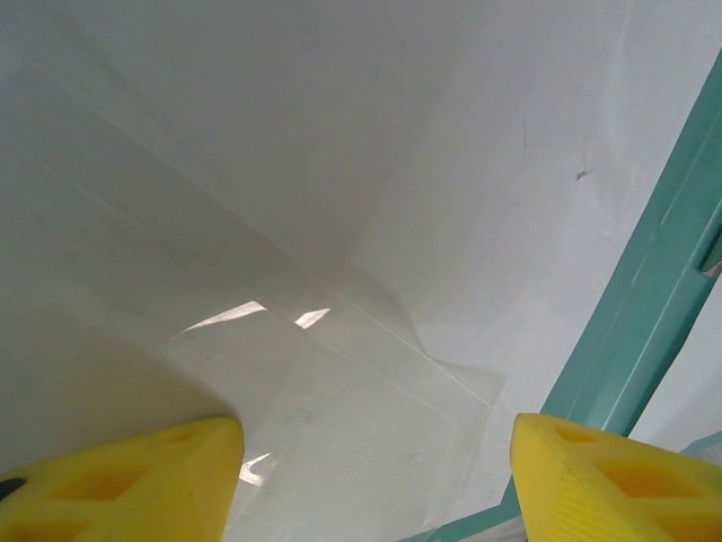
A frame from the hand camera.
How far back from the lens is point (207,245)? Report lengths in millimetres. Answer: 71 mm
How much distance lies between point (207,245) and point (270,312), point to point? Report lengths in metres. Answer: 0.018 m
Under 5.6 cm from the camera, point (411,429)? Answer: Nope
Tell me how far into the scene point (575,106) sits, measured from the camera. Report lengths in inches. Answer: 3.6 in
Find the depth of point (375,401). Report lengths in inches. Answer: 4.2 in
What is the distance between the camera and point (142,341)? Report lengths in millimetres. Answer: 74 mm
